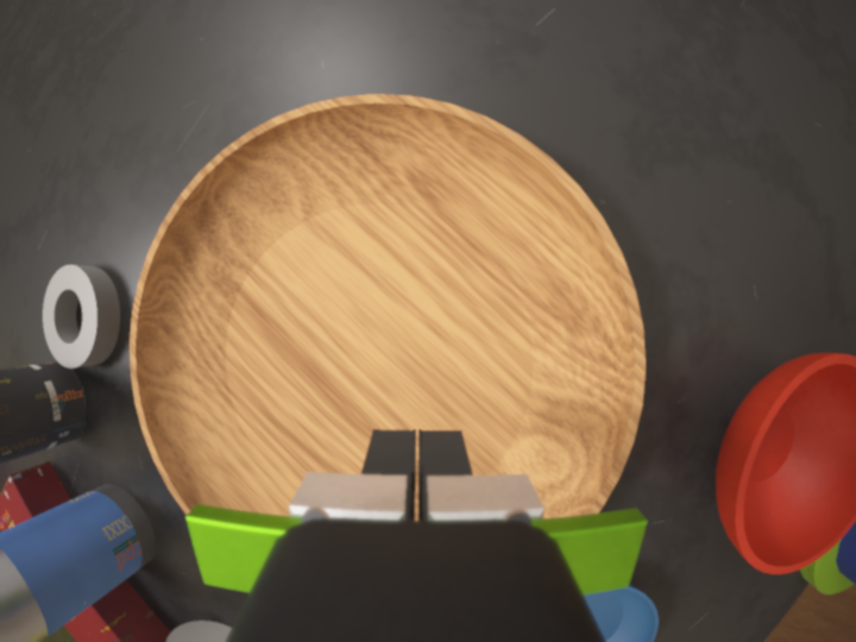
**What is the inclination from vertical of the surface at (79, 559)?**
roughly 0 deg

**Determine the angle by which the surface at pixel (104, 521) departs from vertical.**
roughly 0 deg

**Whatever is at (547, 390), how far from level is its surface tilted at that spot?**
roughly 20 deg

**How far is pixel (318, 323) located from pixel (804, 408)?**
roughly 10 inches

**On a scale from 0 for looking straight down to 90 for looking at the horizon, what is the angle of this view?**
roughly 6 deg

